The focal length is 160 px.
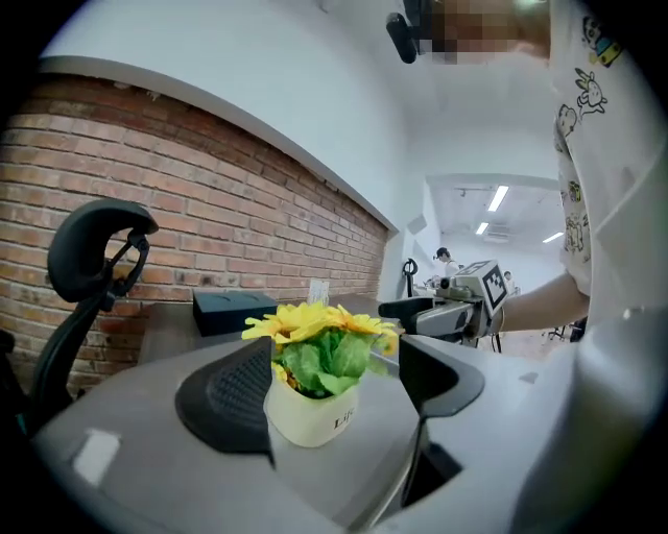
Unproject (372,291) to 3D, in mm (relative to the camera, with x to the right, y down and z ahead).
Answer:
(356, 264, 1510)

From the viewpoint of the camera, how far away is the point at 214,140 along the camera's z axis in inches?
15.29

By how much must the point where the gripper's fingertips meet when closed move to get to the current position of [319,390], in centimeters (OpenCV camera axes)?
(-2.4, 7.4, 2.4)

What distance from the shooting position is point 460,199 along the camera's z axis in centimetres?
292.8

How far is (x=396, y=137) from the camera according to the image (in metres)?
1.26

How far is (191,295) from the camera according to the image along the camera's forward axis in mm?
429

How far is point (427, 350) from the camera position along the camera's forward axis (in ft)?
0.26

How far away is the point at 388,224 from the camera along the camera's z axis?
1389mm

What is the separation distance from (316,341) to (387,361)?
0.26m

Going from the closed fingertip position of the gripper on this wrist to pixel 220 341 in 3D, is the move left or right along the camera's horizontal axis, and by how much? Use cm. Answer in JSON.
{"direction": "left", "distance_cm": 28.3}

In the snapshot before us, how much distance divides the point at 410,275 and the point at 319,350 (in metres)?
1.40

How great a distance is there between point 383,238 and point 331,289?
0.85 m

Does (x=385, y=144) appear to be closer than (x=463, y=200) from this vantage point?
Yes

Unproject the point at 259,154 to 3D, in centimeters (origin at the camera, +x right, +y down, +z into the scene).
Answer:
(-31.4, -45.2, 53.3)

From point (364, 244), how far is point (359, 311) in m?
0.63

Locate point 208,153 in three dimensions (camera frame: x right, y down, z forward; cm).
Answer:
(-44.4, -38.7, 38.9)

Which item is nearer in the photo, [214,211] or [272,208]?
[214,211]

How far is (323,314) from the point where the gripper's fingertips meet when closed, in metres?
0.08

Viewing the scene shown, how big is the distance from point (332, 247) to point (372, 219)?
56.2 cm

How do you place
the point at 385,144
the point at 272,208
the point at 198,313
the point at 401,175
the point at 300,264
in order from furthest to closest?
the point at 401,175
the point at 385,144
the point at 300,264
the point at 272,208
the point at 198,313

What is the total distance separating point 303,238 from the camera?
78.7 centimetres

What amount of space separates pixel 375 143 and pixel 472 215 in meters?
4.22

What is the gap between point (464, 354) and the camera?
0.06 metres

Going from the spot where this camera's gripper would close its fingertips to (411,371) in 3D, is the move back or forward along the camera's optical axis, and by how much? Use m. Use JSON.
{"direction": "back", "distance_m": 0.021}

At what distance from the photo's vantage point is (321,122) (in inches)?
23.04

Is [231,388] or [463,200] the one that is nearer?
[231,388]

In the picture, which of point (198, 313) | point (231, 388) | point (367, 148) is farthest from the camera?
point (367, 148)
